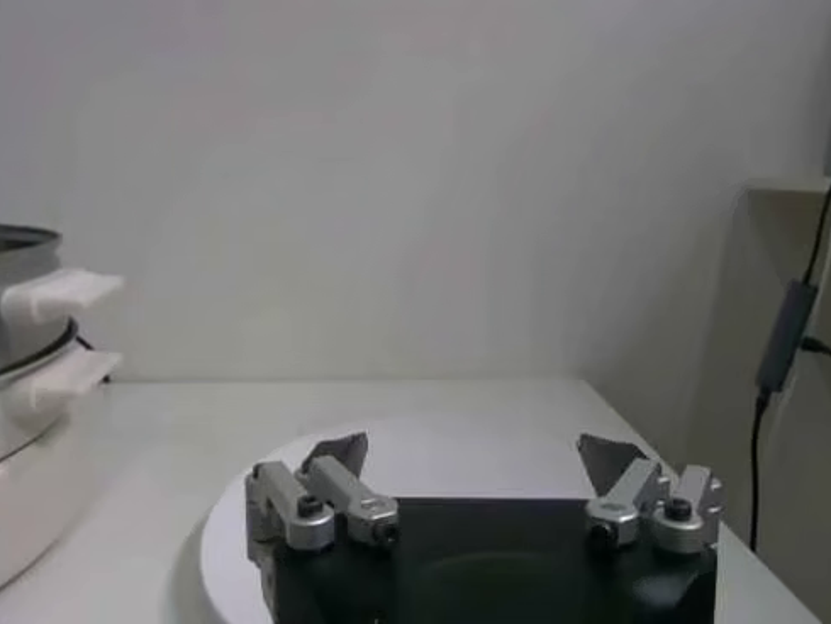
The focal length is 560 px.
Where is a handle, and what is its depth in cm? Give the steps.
Position in the image: (44, 299)
Edges: (1, 314), (114, 276)
Apparent span = sqrt((114 - 1)**2 + (314 - 276)**2) = 119 px
True span ~ 7.6 cm
Depth = focal length * true span / apparent span = 560 * 7.6 / 119 = 35.8 cm
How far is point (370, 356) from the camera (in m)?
0.714
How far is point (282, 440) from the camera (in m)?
0.561
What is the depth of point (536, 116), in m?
0.667
